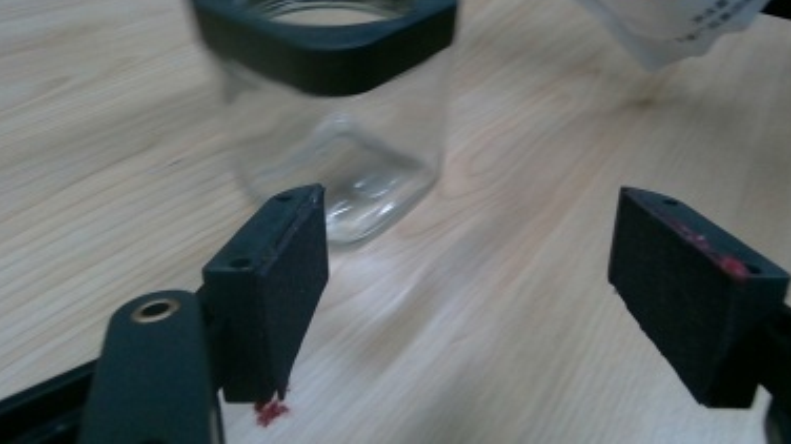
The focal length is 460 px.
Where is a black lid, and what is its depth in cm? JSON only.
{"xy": [333, 59], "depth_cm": 12.1}
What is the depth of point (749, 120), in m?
0.27
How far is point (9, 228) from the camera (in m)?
0.17
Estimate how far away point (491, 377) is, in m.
0.14
